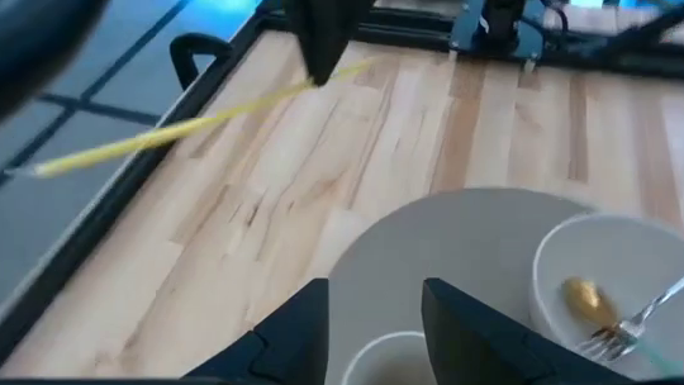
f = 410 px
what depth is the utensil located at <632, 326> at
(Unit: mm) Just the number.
331
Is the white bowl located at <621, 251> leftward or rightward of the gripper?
right
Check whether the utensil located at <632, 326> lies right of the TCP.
yes
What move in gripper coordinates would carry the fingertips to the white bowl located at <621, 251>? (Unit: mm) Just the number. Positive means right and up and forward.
(227, -81, 223)
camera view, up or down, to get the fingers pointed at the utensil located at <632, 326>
down
